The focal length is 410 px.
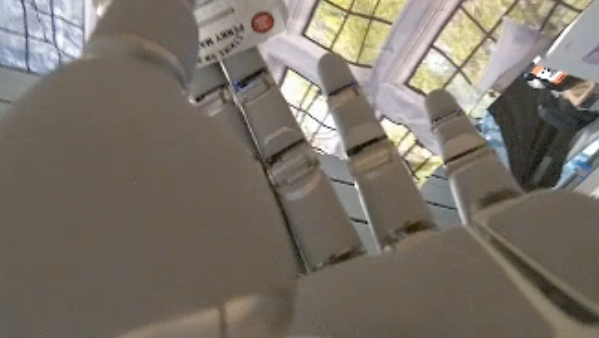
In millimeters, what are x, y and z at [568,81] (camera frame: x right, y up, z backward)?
(1081, 324, -1674)

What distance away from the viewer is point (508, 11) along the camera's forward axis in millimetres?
625

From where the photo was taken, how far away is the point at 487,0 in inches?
24.73

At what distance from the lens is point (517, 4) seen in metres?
0.615

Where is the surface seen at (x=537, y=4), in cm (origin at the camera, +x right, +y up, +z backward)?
(35.4, 22.6, -61.7)

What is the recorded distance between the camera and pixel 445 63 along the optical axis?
0.709m

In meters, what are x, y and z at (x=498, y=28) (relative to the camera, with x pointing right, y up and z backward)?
(0.310, 0.202, -0.644)

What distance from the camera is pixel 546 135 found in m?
1.892

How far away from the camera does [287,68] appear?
72.8cm

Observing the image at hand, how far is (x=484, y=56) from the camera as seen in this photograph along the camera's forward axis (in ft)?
2.214

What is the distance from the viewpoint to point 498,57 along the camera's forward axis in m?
0.669

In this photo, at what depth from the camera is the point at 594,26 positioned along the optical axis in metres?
1.475
